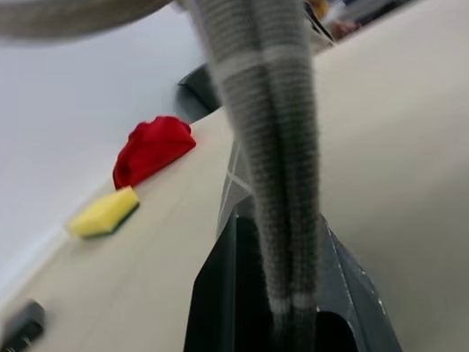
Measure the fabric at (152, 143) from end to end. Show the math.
Actual size ≈ 15.8 cm
Endpoints: (113, 170), (185, 123)
Size in pixels = √((185 − 113)² + (170 − 123)²) = 86 px
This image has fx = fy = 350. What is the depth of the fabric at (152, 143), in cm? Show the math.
Distance = focal length × actual size ÷ size in pixels = 350 × 15.8 ÷ 86 = 64.3 cm
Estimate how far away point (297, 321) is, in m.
0.060
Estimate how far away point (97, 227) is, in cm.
49.5
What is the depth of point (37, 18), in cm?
8.4
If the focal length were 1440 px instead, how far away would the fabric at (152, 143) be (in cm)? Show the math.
Distance = focal length × actual size ÷ size in pixels = 1440 × 15.8 ÷ 86 = 264.6 cm
